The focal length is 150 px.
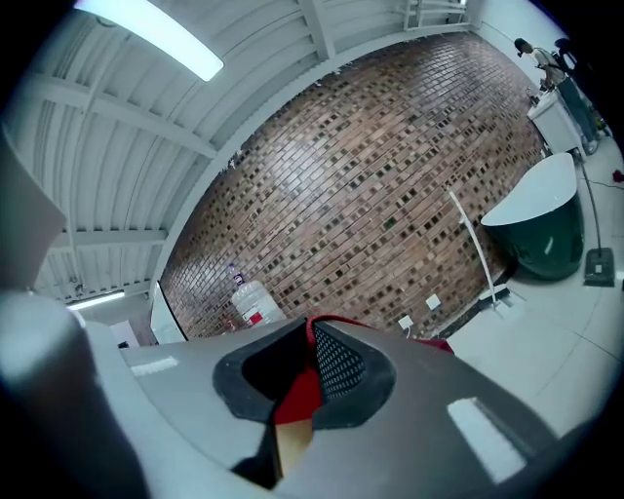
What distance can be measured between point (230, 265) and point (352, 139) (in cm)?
129.1

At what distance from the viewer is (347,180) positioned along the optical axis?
96.4 cm

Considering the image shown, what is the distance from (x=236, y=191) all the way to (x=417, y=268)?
1.595 meters

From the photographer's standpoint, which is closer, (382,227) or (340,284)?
(382,227)

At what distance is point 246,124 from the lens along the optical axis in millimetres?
1175

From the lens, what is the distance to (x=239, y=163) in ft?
3.966

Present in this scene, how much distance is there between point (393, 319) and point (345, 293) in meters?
0.410

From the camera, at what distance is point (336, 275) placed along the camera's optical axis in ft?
3.376

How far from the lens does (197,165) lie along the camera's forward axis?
140.3 centimetres

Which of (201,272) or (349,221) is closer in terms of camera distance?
(349,221)

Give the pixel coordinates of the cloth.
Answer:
(298, 393)

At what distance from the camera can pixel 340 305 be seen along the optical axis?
3.395 feet

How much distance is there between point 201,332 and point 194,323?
0.166 metres

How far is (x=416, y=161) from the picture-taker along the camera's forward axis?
817 millimetres

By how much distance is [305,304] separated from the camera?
1.110m

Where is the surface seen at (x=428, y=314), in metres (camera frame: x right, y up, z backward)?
(0.868, -0.493, -0.860)

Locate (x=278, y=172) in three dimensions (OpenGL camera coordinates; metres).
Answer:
(-0.256, 0.598, -1.104)
